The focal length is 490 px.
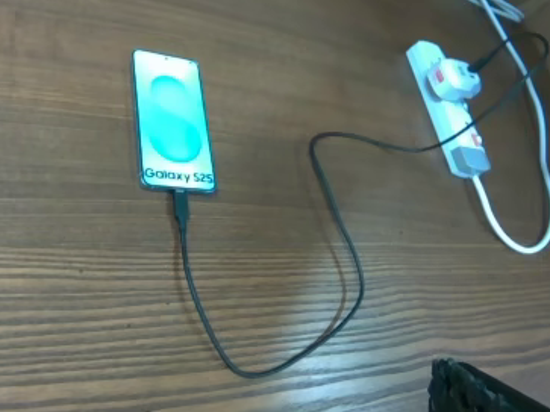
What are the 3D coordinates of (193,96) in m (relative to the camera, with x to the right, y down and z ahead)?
(-0.079, -0.105, 0.466)

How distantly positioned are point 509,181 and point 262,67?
407 mm

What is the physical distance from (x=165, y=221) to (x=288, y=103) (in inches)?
8.63

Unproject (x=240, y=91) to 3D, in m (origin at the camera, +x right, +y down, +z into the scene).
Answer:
(-0.038, -0.119, 0.515)

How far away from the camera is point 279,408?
0.39 meters

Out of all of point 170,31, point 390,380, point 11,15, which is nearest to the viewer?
point 11,15

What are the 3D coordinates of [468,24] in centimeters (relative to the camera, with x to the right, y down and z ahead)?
(32.9, -31.2, 89.4)

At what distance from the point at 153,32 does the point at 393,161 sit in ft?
1.02

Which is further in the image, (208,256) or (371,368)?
(371,368)

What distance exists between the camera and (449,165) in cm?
66.8

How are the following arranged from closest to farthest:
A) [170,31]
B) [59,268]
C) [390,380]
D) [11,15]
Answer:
[59,268] → [11,15] → [390,380] → [170,31]

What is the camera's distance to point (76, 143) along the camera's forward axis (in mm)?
384

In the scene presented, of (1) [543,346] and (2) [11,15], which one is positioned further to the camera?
(1) [543,346]

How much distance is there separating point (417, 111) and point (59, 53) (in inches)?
18.20

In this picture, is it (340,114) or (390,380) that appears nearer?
(390,380)

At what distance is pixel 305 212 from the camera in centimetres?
49.3

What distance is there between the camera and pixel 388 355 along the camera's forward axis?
47.6 cm

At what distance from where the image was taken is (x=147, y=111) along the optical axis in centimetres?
43.0

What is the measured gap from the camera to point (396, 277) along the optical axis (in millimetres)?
525

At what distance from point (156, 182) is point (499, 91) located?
65.4cm

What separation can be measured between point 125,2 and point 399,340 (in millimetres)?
430

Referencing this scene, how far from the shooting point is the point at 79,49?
0.42 metres

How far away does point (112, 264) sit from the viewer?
1.181ft
